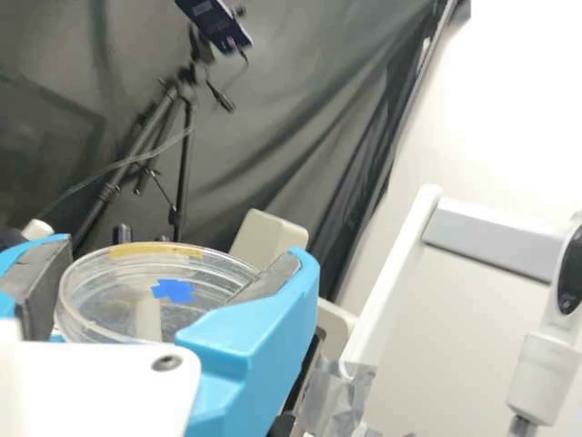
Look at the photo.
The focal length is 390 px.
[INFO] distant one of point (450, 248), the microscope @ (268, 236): the microscope @ (268, 236)
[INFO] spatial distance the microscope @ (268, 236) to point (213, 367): 369 millimetres
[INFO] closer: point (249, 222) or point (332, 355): point (332, 355)
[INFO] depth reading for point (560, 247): 317 millimetres
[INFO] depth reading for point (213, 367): 71 millimetres
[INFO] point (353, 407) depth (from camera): 339 millimetres
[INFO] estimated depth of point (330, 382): 340 millimetres
